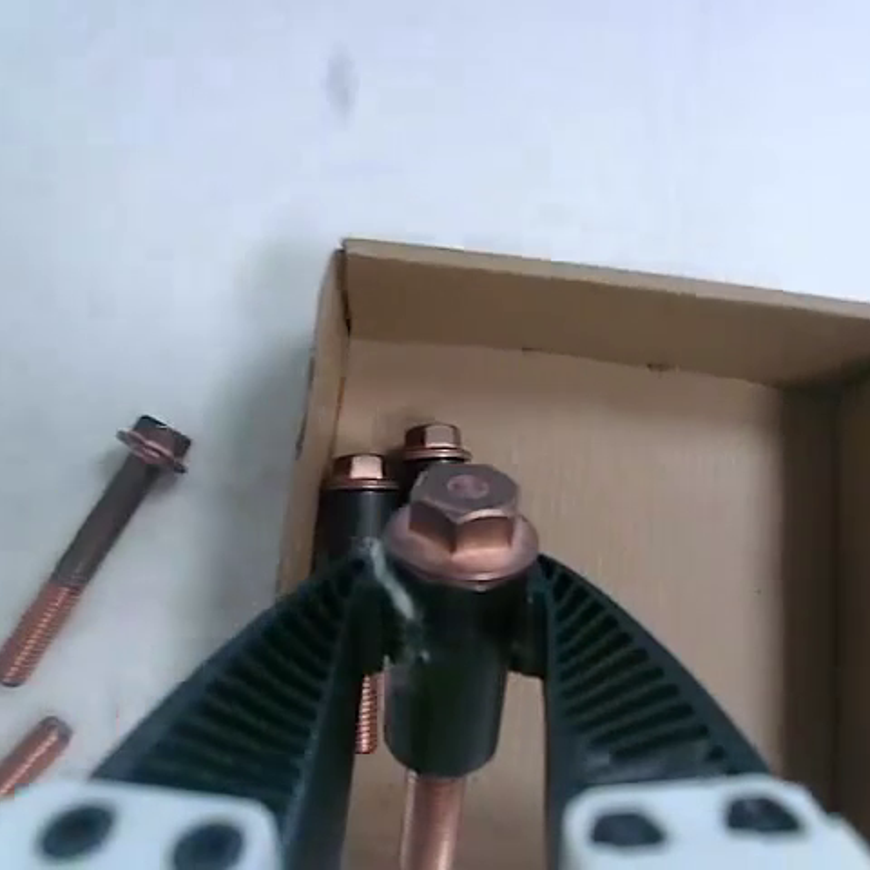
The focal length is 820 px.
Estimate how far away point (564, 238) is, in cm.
25.6
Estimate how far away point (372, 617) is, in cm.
11.8
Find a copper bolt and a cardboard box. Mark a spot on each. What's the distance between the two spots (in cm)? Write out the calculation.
Copper bolt: at (156, 444), depth ≈ 20.9 cm
Cardboard box: at (736, 454), depth ≈ 24.1 cm
Difference across the image ≈ 15.8 cm
Depth difference = 24.1 - 20.9 = 3.2 cm
Straight-line distance = √(difference across the image² + depth difference²) = √(15.8² + 3.2²) = 16.1 cm
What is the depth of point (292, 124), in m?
0.26
